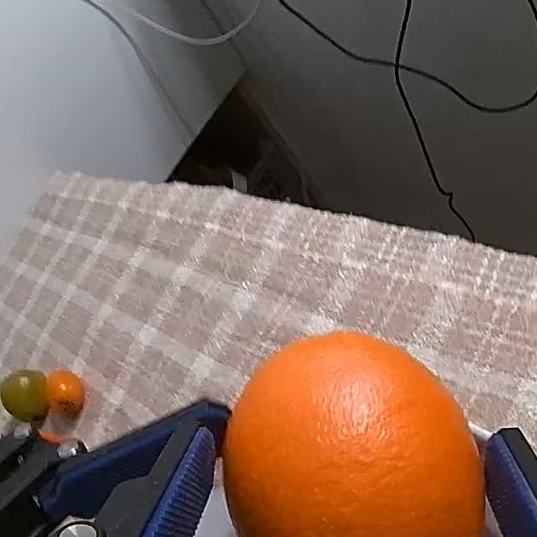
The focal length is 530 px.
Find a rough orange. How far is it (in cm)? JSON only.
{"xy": [348, 448], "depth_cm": 10.0}
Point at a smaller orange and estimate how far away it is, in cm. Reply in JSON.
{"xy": [65, 387], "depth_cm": 26.7}
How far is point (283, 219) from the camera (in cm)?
28.0
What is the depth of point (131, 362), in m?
0.274
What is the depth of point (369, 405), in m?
0.104
